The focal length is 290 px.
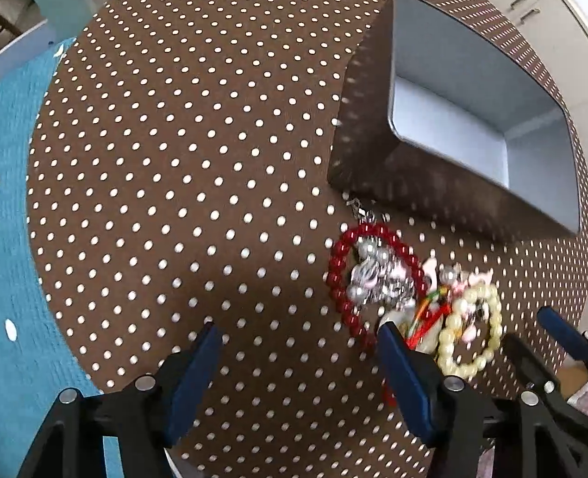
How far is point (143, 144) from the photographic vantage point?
12.2 centimetres

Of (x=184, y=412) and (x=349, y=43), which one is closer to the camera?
(x=184, y=412)

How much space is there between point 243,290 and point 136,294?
0.052 metres

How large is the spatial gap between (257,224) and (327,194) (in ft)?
0.120

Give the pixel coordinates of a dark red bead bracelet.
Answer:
(374, 280)

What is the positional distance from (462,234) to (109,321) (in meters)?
0.200

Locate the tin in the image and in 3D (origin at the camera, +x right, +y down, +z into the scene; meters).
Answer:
(462, 118), at (0.114, -0.085, 0.158)

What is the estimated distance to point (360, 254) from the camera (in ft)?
0.444

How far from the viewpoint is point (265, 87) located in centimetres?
13.4

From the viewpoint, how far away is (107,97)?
12.1 cm

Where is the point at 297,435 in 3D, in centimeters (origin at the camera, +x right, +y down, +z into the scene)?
(0.1, 10.4, 12.5)

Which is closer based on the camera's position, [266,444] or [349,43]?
[266,444]

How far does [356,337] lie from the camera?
5.21 inches

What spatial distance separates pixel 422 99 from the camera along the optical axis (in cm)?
15.3

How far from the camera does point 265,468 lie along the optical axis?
0.390 feet

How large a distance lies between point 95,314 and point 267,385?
9.3cm

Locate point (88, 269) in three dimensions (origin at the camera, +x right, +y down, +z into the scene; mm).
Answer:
(-101, 13, 113)

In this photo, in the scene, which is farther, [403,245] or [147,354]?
[403,245]

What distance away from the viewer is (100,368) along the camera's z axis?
4.29 inches
